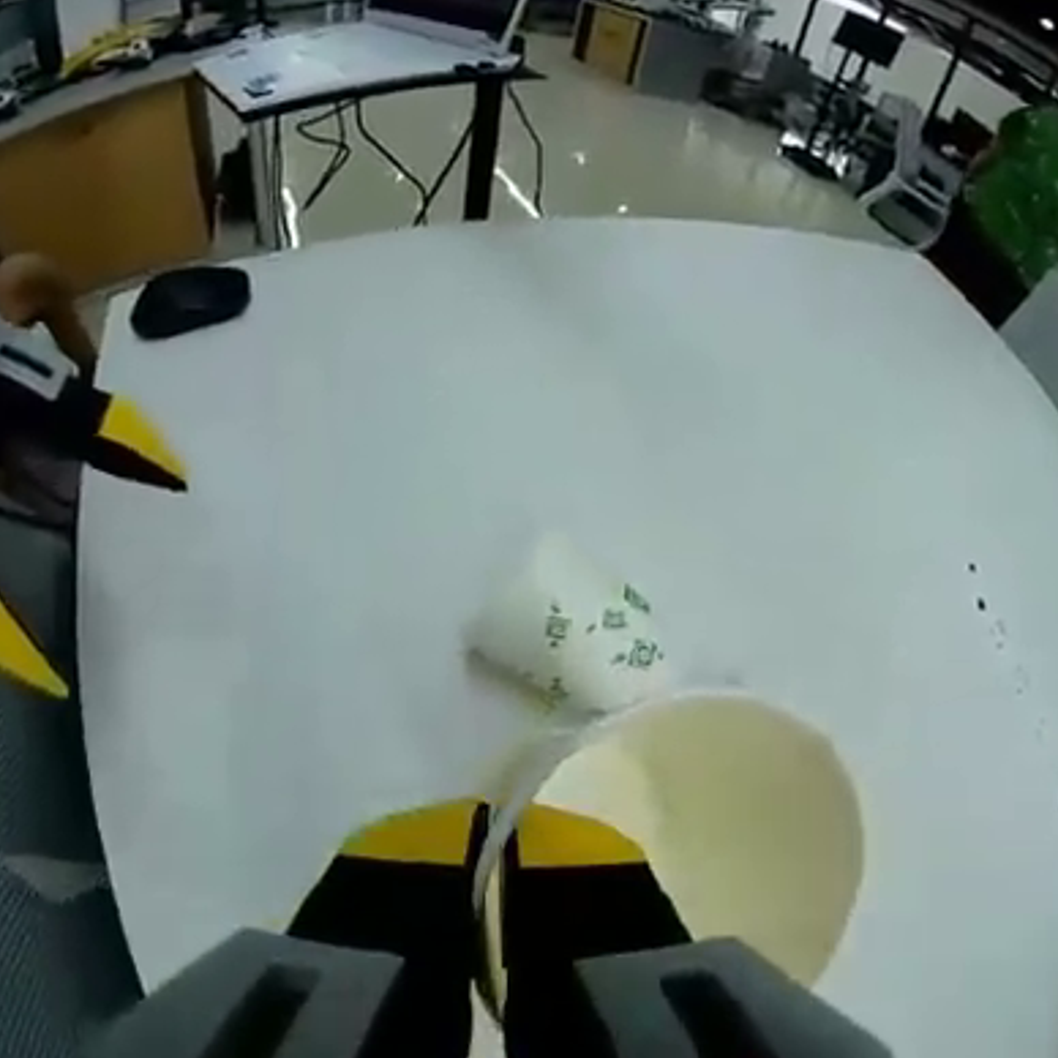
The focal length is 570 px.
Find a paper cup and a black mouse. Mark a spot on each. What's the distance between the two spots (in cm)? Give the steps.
Paper cup: pixel (568, 625), depth ≈ 22.1 cm
Black mouse: pixel (178, 301), depth ≈ 36.2 cm
Difference in the image plane ≈ 33.6 cm
Depth difference = 36.2 − 22.1 = 14.1 cm
Total distance = √(difference in the image plane² + depth difference²) = √(33.6² + 14.1²) = 36.4 cm
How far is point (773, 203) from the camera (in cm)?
237.1
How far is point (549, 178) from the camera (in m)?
2.07
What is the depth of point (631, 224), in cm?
53.5
